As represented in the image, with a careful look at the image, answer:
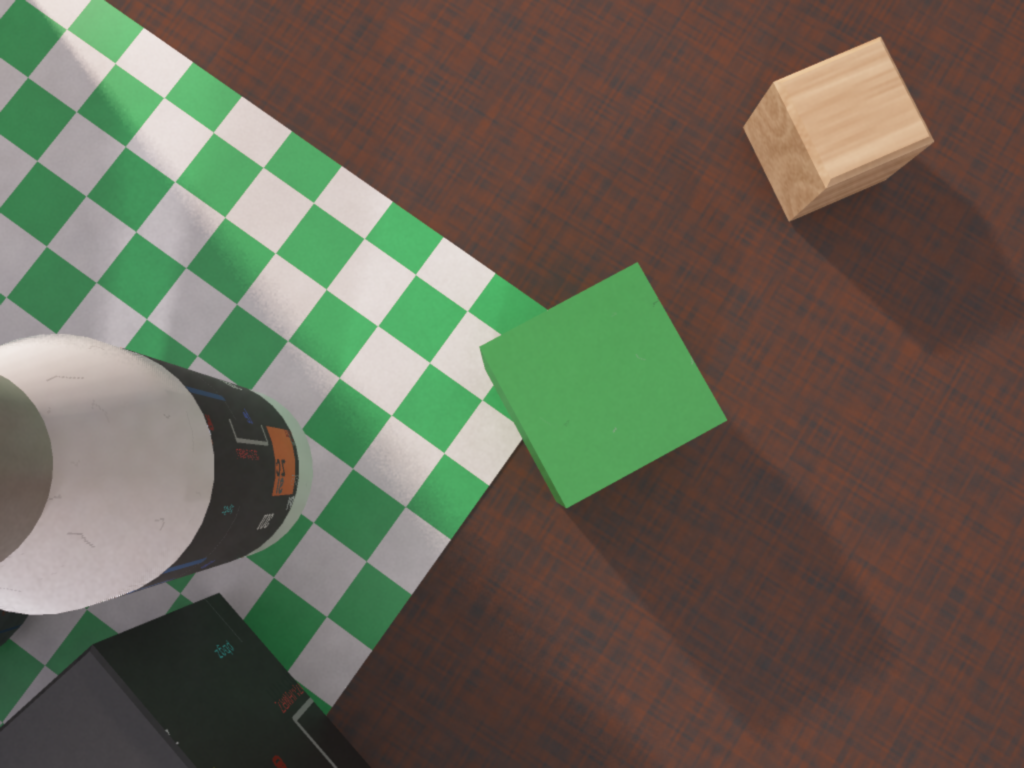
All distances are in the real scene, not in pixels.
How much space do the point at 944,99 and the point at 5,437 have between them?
247 mm

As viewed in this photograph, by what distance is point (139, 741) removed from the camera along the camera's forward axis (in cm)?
15.1

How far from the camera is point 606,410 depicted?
18.5 centimetres

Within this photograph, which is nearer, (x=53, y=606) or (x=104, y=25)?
(x=53, y=606)

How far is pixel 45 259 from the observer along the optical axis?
23.1 cm

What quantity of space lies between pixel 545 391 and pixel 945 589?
12.7cm

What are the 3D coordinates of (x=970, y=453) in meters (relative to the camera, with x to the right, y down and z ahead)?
(0.126, 0.019, 0.226)

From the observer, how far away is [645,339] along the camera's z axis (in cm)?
18.7

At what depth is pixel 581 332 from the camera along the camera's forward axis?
18.7 cm

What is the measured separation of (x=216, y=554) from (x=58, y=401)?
0.06m

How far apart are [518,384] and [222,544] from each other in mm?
71

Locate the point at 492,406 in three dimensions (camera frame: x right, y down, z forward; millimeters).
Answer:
(-5, 6, 227)

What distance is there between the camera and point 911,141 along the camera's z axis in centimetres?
20.4

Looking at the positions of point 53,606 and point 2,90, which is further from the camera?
point 2,90

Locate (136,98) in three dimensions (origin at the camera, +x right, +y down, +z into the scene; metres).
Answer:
(-0.108, -0.082, 0.236)

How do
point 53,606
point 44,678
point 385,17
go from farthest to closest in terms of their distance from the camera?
point 385,17, point 44,678, point 53,606

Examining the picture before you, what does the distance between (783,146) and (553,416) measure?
0.323 ft

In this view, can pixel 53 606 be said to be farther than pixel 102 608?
No

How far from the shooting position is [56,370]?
0.12 meters

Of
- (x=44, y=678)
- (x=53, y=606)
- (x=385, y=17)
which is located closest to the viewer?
(x=53, y=606)

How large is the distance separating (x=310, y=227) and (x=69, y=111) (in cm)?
7.8

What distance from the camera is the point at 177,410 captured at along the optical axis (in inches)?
5.48

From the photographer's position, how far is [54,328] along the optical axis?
229 mm
